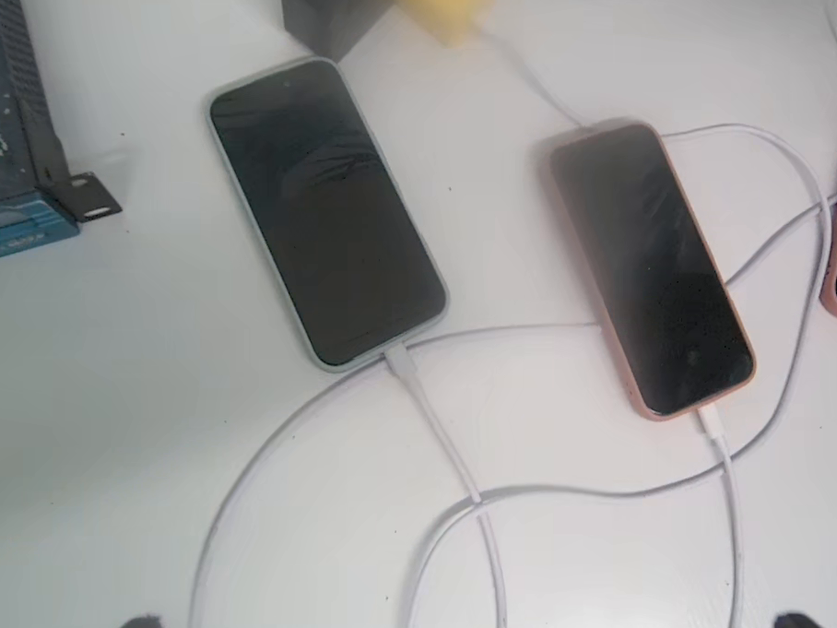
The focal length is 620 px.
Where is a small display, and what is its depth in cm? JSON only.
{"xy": [314, 183], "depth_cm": 31.2}
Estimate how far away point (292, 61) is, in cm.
34.0
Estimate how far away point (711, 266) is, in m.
0.342
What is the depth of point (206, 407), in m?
0.285
